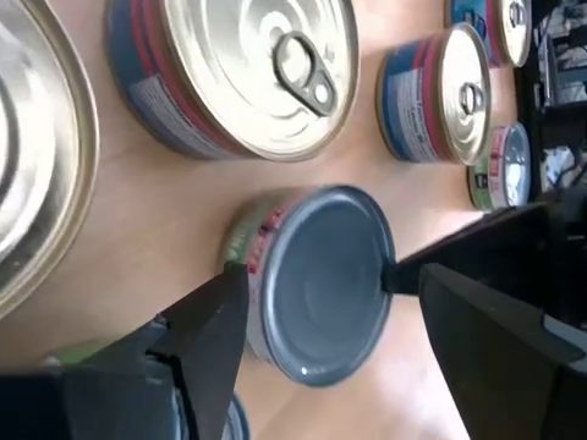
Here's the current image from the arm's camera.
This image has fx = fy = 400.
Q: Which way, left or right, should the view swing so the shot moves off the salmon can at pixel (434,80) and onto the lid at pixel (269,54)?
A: Left.
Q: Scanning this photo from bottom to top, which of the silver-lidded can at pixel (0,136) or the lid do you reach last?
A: The lid.
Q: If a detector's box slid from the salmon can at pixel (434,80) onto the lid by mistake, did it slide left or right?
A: Left.
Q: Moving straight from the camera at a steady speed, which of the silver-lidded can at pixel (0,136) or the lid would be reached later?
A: The lid.
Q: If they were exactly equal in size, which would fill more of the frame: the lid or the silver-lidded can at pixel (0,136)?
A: The silver-lidded can.
